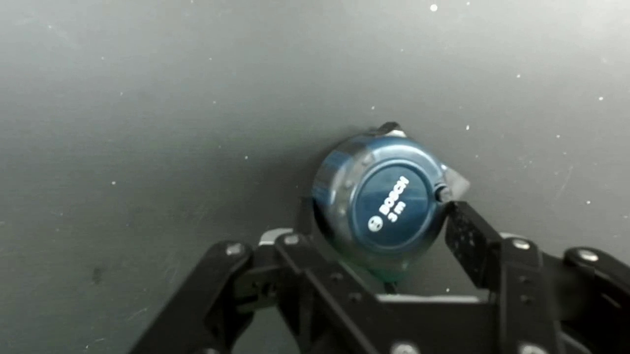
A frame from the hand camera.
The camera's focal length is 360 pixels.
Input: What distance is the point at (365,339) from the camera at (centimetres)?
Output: 7.3 cm.
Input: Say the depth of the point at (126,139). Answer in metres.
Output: 0.171 m.
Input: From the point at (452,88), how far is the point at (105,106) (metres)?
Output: 0.165 m.
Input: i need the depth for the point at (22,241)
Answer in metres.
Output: 0.181 m.
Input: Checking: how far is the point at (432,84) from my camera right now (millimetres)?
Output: 177 mm.
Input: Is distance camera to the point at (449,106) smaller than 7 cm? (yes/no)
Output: No.
